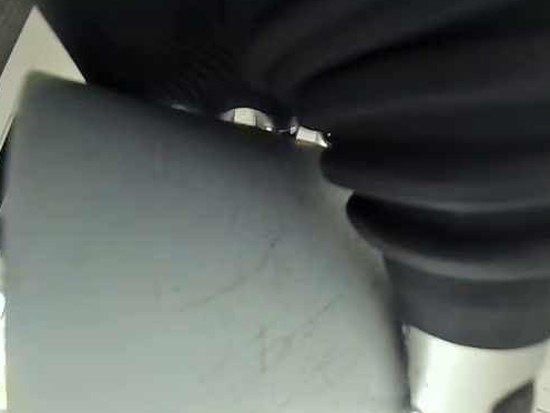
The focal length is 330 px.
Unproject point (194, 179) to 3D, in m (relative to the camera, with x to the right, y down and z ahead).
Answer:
(-0.017, -0.006, 0.073)

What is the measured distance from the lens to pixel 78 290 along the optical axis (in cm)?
6.0

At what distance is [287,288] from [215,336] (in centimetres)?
1.9

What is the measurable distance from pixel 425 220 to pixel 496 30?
29mm

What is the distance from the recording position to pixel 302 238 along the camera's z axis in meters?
0.078

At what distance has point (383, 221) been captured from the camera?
0.065 m

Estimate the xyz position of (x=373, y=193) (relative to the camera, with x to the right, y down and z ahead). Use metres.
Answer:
(0.018, -0.002, 0.063)

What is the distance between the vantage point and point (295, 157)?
0.084 m

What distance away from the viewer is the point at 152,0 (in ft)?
0.212

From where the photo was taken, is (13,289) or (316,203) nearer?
(13,289)

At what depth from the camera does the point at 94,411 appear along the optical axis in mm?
59

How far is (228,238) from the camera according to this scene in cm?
7.1

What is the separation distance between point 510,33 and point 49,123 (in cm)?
7.9

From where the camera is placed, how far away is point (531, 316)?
0.204 ft

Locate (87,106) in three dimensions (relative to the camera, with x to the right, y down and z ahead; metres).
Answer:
(-0.039, -0.021, 0.071)

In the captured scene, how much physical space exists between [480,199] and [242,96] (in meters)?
0.055

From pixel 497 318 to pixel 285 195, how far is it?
0.160 ft

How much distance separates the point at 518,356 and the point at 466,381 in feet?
0.037

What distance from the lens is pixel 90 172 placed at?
67 millimetres
